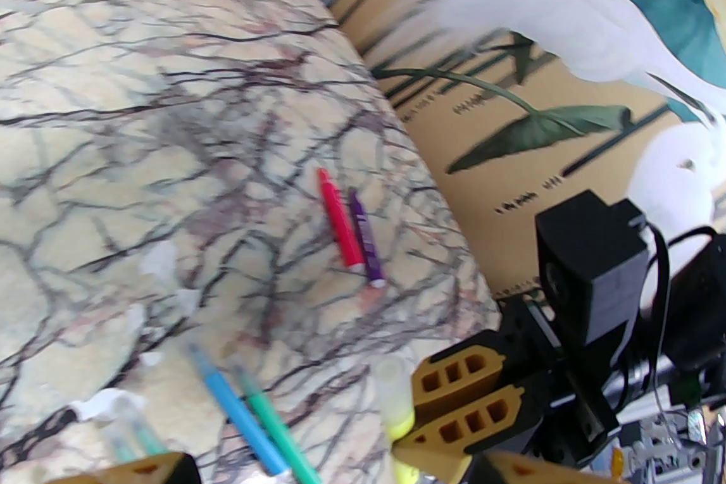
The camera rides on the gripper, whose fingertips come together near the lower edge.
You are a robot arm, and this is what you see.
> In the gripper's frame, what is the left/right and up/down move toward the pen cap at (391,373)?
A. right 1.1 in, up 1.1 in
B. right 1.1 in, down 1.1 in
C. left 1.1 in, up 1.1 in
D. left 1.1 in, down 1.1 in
B.
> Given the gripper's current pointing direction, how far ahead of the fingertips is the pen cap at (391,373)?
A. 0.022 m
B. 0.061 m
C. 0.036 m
B.
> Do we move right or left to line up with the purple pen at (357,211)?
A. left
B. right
B.
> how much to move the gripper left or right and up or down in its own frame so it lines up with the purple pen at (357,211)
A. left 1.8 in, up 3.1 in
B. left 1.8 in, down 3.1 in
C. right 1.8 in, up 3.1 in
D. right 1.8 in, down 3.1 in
D.
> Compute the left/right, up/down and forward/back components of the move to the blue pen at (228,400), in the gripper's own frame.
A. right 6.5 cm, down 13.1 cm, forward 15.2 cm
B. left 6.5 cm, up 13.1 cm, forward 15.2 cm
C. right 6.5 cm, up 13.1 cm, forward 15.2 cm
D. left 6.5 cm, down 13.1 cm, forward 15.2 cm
D.
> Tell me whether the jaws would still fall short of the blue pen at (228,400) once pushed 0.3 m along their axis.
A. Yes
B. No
B.
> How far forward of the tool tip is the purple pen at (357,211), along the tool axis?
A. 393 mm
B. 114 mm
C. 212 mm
A.
